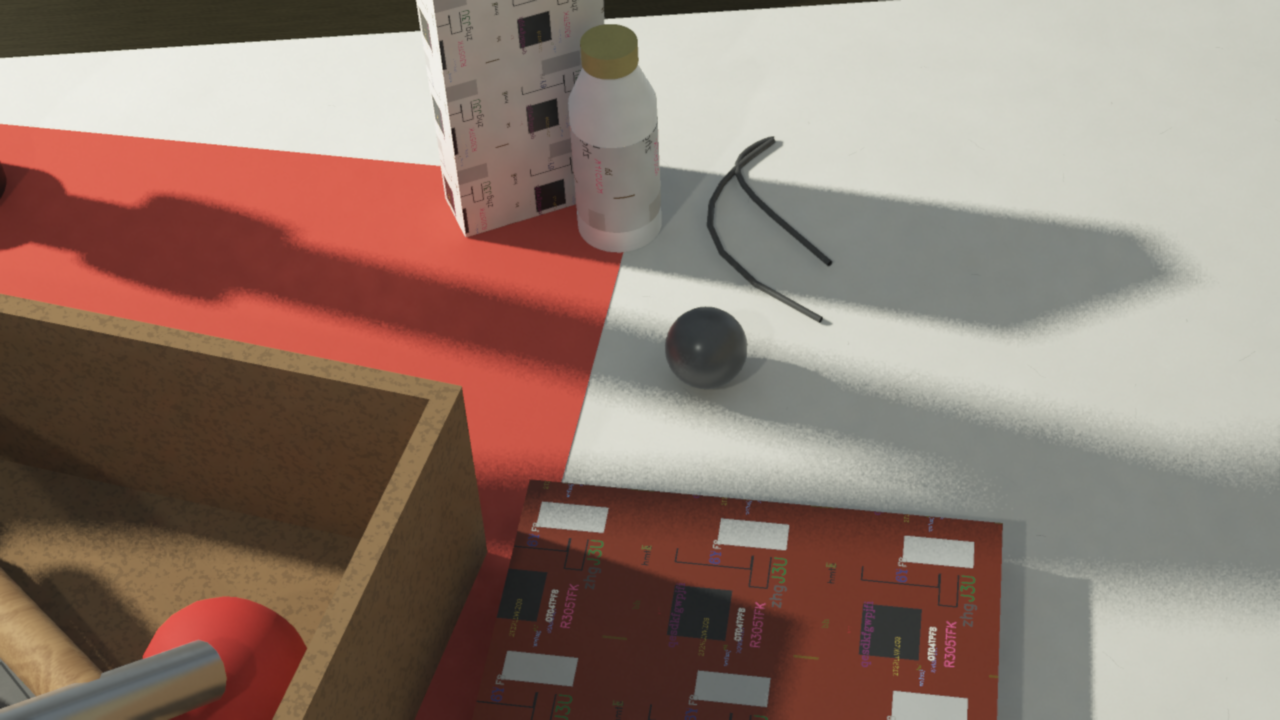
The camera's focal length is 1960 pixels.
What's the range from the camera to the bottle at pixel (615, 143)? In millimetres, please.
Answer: about 1034 millimeters
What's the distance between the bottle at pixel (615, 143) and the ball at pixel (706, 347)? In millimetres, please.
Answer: about 125 millimeters
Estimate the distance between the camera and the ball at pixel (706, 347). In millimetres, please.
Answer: about 990 millimeters
